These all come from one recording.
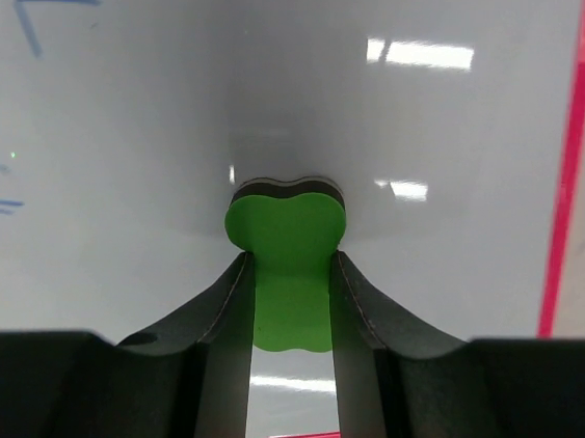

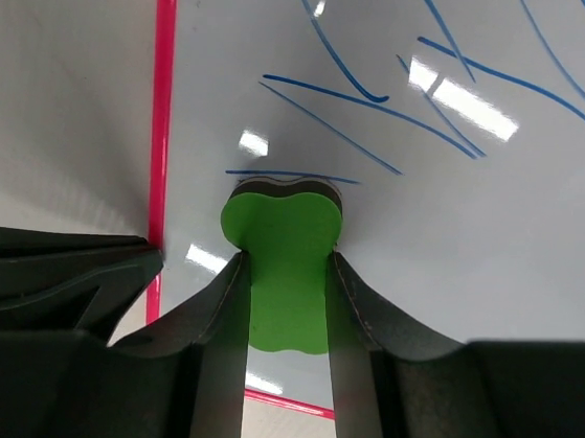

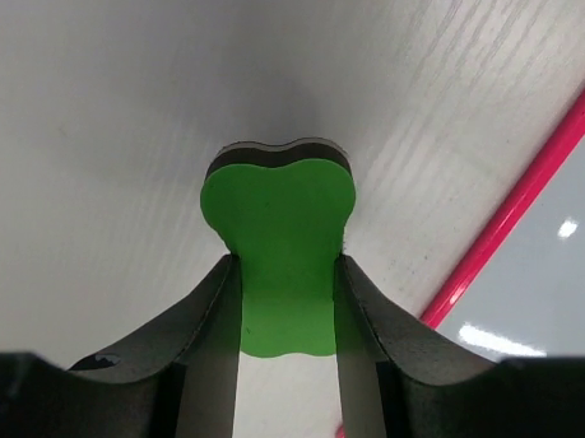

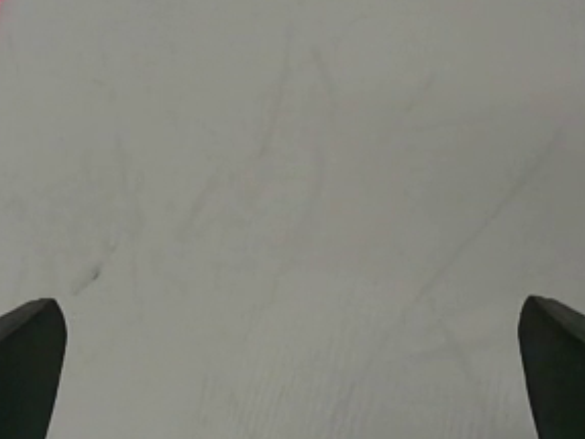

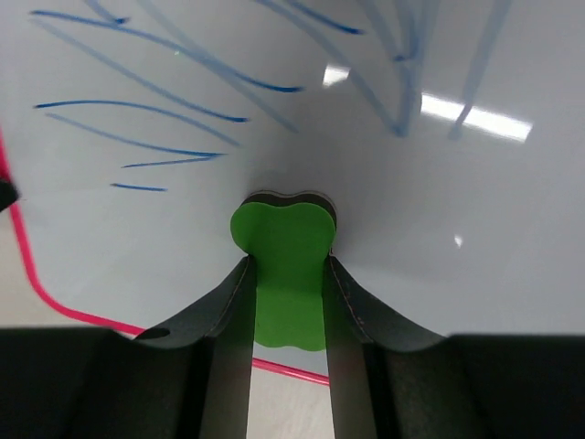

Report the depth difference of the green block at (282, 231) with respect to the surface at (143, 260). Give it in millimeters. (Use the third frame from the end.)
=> -64mm
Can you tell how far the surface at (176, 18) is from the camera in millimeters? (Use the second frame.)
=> 125mm
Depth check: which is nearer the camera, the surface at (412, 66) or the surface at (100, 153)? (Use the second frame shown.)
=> The surface at (412, 66)
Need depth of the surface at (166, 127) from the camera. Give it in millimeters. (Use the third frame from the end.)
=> 166mm
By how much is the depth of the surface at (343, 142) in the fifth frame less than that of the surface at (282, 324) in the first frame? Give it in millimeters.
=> 25mm
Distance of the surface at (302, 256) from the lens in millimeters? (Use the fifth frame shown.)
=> 149mm
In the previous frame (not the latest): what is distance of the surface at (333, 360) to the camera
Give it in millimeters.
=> 409mm
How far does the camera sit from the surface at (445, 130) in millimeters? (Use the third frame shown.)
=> 157mm
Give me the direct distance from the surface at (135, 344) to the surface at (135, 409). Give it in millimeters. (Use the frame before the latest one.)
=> 37mm
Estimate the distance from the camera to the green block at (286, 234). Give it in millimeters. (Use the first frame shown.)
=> 145mm
